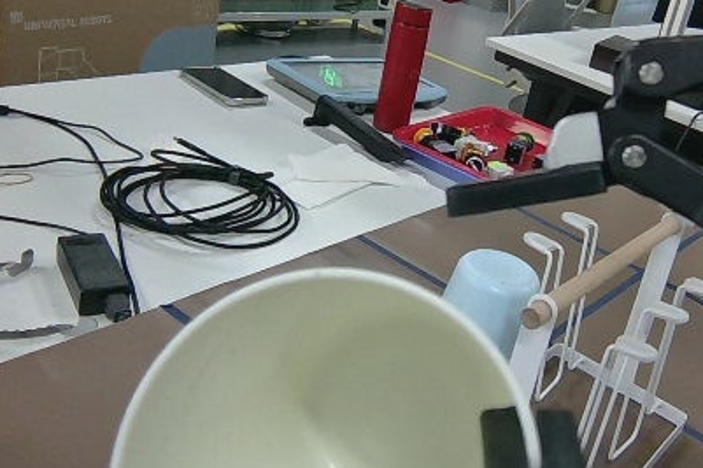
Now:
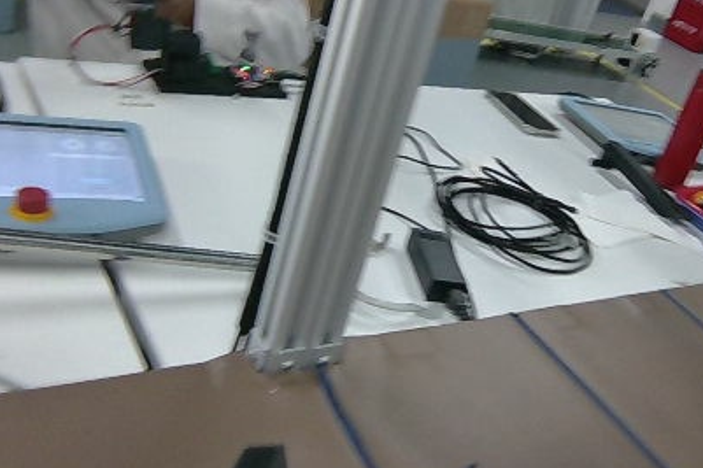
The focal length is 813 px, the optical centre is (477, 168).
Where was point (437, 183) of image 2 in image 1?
[104, 180]
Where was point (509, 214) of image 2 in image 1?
[194, 196]
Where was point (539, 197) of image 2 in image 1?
[233, 169]
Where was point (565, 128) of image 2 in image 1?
[275, 93]
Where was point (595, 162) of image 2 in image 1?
[308, 121]
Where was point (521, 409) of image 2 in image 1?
hidden
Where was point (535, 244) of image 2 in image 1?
[226, 222]
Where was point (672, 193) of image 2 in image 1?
[390, 136]
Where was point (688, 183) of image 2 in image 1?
[411, 123]
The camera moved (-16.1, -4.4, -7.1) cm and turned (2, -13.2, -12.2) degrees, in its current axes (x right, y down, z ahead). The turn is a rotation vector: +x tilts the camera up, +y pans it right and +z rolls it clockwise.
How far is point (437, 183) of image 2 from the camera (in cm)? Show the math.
Same point in image 1: (104, 180)
Lens distortion: small
Corrected for the turn = (104, 180) rotated by (-2, 13.2, 12.2) degrees = (314, 152)
Disparity in x = 314 - 437 = -123 px
Pixels from centre = 314 - 477 = -163 px
Depth = (focal length * move right - pixels from centre * move ahead) / disparity = (813 * (-16.1) - (-163) * (-7.1)) / (-123) = (-13089.3 - 1157.3) / (-123) = -14246.6 / (-123) = 115.8 cm
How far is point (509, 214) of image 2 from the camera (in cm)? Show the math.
Same point in image 1: (194, 196)
Lens distortion: small
Corrected for the turn = (194, 196) rotated by (-2, 13.2, 12.2) degrees = (388, 184)
Disparity in x = 388 - 509 = -121 px
Pixels from centre = 388 - 477 = -89 px
Depth = (focal length * move right - pixels from centre * move ahead) / disparity = (813 * (-16.1) - (-89) * (-7.1)) / (-121) = (-13089.3 - 631.9) / (-121) = -13721.2 / (-121) = 113.4 cm
